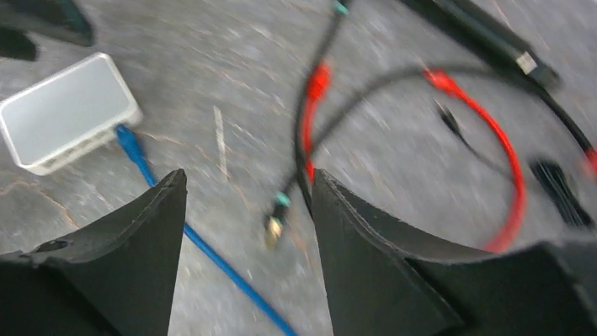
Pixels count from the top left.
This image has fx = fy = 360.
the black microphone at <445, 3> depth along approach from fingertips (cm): 23
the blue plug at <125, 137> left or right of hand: left
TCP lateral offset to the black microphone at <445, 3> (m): right: 0.18
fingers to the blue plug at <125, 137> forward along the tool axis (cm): 11
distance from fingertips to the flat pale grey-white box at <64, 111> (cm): 22
